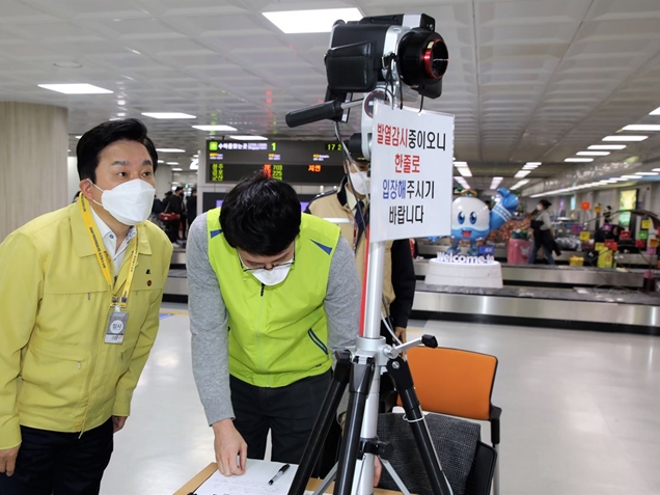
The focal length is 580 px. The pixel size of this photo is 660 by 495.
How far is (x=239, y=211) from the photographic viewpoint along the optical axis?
1.45 meters

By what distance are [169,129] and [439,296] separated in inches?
279

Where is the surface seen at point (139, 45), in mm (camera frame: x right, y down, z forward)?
(-1887, -2005, 5720)

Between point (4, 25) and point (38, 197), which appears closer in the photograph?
point (4, 25)

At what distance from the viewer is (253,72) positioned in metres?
6.83

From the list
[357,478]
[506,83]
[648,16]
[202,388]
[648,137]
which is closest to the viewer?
[357,478]

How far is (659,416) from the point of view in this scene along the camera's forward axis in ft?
15.3

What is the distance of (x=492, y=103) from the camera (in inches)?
330

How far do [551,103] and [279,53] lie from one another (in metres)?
4.32

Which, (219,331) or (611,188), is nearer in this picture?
(219,331)

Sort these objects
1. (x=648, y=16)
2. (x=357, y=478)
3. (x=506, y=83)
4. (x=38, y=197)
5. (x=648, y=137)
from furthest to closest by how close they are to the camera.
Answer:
(x=648, y=137) → (x=38, y=197) → (x=506, y=83) → (x=648, y=16) → (x=357, y=478)

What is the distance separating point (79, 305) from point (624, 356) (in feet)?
21.2

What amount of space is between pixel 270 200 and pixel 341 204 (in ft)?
6.14

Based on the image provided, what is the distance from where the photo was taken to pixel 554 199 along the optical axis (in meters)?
56.5

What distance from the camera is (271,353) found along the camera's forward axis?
175 centimetres

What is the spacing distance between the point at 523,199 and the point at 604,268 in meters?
42.2

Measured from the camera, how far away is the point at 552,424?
14.3ft

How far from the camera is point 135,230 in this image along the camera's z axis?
1.99 metres

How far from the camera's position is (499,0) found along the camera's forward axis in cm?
426

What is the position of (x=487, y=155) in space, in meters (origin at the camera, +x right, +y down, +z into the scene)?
(4.50, -2.65, 16.70)

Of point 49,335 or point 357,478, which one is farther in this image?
point 49,335

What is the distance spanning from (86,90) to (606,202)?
3271cm

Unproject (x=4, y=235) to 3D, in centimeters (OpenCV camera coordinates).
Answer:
(-539, -21, 953)
